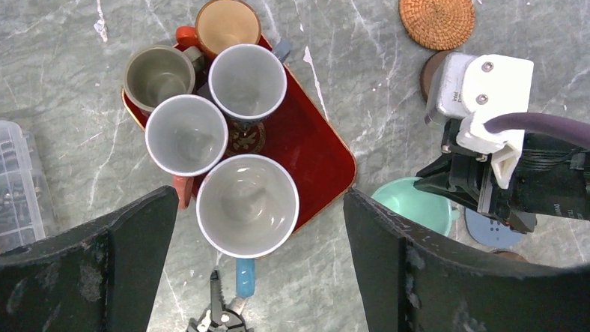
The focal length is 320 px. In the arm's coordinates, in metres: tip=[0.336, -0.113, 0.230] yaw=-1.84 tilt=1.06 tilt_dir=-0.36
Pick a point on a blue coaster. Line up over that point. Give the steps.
Blue coaster: pixel (490, 232)
Going straight down, the gripper lands at: (235, 200)
Offset right in the picture ≈ 0.318 m
Offset up in the picture ≈ -0.036 m
Picture right, in the arm's axes = (cos(yaw), sin(yaw)) = (cos(-1.84), sin(-1.84)) = (-0.266, -0.964)
Picture up, in the arm's axes = (-sin(yaw), cos(yaw)) = (0.964, -0.266)
Move = offset right * picture right + offset up * picture up = 0.318 * (-0.266, -0.964) + (-0.036) * (0.964, -0.266) = (-0.119, -0.297) m
New position = tip + move = (0.336, -0.113) + (-0.119, -0.297) = (0.217, -0.410) m
Length of the move = sqrt((-0.119)^2 + (-0.297)^2) = 0.320 m
Already lined up (within 0.02 m)? 0.320 >= 0.02, so no
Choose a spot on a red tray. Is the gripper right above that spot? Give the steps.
Red tray: pixel (295, 139)
Going straight down, the gripper lands at: (235, 200)
Offset right in the picture ≈ 0.066 m
Offset up in the picture ≈ 0.071 m
Picture right, in the arm's axes = (cos(yaw), sin(yaw)) = (cos(-1.84), sin(-1.84)) = (-0.266, -0.964)
Picture up, in the arm's axes = (-sin(yaw), cos(yaw)) = (0.964, -0.266)
Move = offset right * picture right + offset up * picture up = 0.066 * (-0.266, -0.964) + 0.071 * (0.964, -0.266) = (0.051, -0.083) m
New position = tip + move = (0.336, -0.113) + (0.051, -0.083) = (0.387, -0.196) m
Length of the move = sqrt(0.051^2 + (-0.083)^2) = 0.097 m
Lined up (within 0.02 m)? 0.097 >= 0.02, so no
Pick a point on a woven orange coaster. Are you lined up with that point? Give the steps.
Woven orange coaster: pixel (436, 9)
Going straight down, the gripper lands at: (235, 200)
Offset right in the picture ≈ 0.254 m
Offset up in the picture ≈ 0.252 m
Picture right, in the arm's axes = (cos(yaw), sin(yaw)) = (cos(-1.84), sin(-1.84)) = (-0.266, -0.964)
Picture up, in the arm's axes = (-sin(yaw), cos(yaw)) = (0.964, -0.266)
Move = offset right * picture right + offset up * picture up = 0.254 * (-0.266, -0.964) + 0.252 * (0.964, -0.266) = (0.175, -0.312) m
New position = tip + move = (0.336, -0.113) + (0.175, -0.312) = (0.511, -0.425) m
Length of the move = sqrt(0.175^2 + (-0.312)^2) = 0.358 m
Lined up (within 0.02 m)? 0.358 >= 0.02, so no
